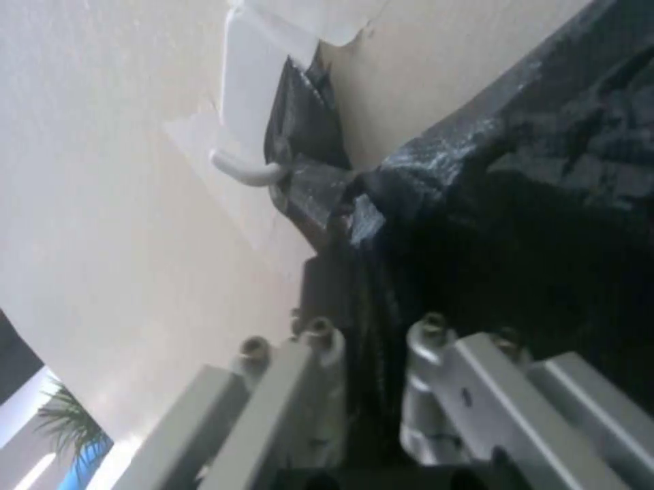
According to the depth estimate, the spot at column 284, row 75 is 0.126 metres from the camera.
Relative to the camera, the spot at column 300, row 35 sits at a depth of 0.134 metres.
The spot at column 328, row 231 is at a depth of 0.119 metres.
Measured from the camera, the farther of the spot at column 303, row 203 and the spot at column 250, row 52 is the spot at column 250, row 52.
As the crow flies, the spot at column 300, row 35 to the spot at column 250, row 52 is 0.024 metres.
